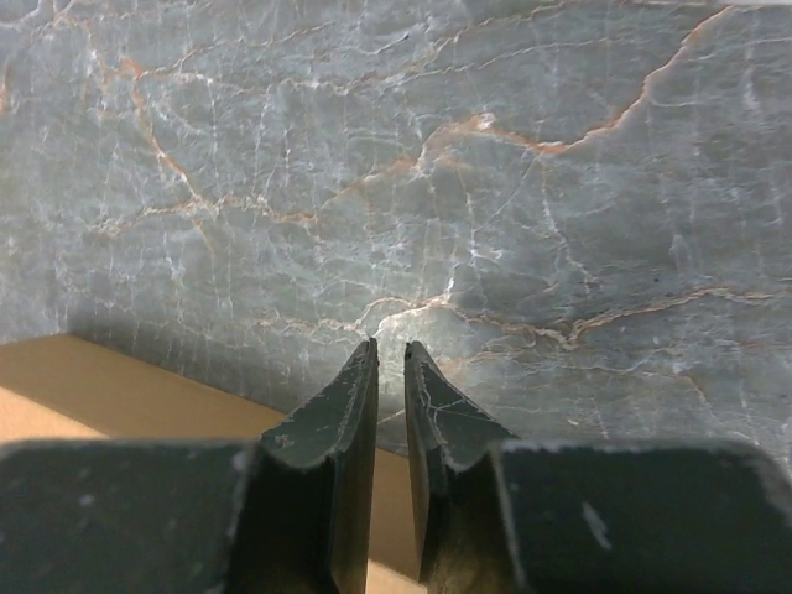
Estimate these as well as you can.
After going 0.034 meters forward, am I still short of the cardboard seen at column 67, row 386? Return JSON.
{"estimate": false}
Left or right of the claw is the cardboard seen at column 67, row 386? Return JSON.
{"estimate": "left"}
